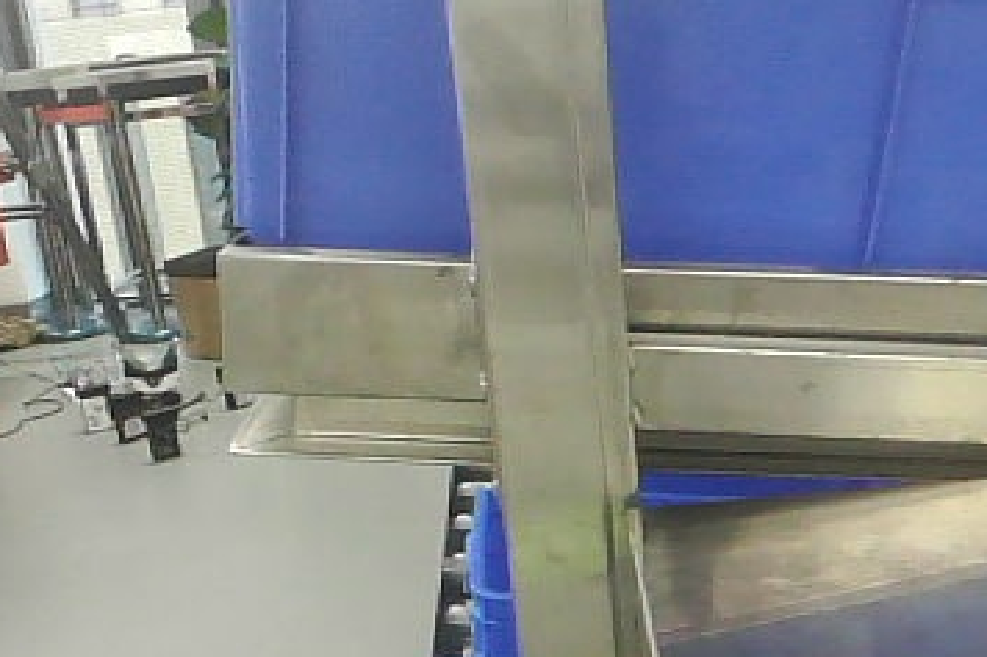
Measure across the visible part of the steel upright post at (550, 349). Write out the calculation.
Actual size ≈ 6.2 cm
Endpoints: (487, 356), (628, 342)
Size in pixels = √((628 - 487)² + (356 - 342)²) = 142 px
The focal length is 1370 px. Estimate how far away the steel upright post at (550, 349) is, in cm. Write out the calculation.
Distance = focal length · actual size / size in pixels = 1370 · 6.2 / 142 = 59.8 cm
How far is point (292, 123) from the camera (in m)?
0.668
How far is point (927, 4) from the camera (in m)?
0.630
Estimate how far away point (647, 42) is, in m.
0.641
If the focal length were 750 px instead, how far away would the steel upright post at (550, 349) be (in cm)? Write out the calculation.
Distance = focal length · actual size / size in pixels = 750 · 6.2 / 142 = 32.7 cm
